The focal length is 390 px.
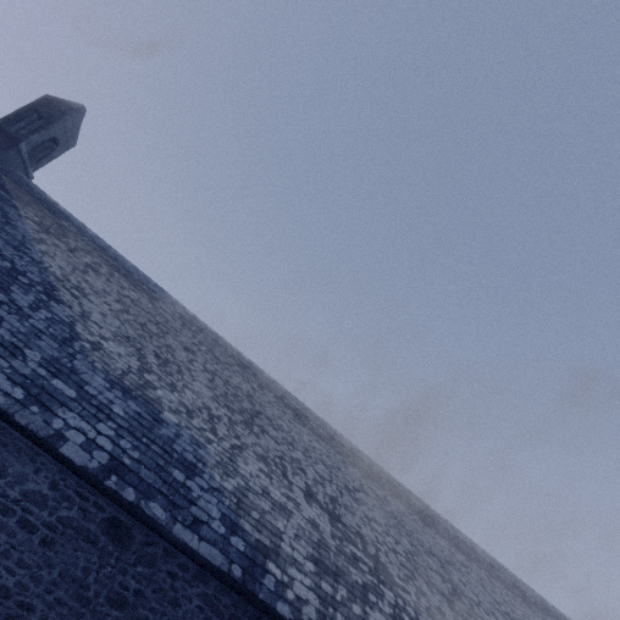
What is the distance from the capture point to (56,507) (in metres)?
6.08

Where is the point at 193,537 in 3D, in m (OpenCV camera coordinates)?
(-2.16, 4.24, 6.74)

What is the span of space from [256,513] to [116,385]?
4.39m

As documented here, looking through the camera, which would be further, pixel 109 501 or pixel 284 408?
pixel 284 408

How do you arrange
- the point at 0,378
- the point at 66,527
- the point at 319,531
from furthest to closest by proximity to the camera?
1. the point at 319,531
2. the point at 0,378
3. the point at 66,527

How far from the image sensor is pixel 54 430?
21.3 ft

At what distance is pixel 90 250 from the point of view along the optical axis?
1335 cm

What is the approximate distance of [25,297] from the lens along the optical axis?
29.0ft

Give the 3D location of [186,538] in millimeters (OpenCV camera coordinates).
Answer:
(-2256, 4178, 6604)

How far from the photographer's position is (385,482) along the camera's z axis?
15586 mm

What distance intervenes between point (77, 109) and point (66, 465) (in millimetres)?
15439

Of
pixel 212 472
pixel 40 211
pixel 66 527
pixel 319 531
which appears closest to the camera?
pixel 66 527

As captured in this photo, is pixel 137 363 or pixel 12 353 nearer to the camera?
pixel 12 353

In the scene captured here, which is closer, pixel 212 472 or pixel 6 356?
pixel 6 356

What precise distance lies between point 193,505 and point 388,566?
6.53 metres

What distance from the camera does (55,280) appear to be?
1030cm

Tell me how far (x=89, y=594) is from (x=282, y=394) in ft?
32.3

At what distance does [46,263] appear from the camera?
35.0 feet

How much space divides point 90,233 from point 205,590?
42.6 ft

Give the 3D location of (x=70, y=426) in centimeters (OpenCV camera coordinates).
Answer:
(-450, 220, 682)

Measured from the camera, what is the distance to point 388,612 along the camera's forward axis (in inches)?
353

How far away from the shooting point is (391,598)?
948cm

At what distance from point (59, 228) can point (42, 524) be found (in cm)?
1028
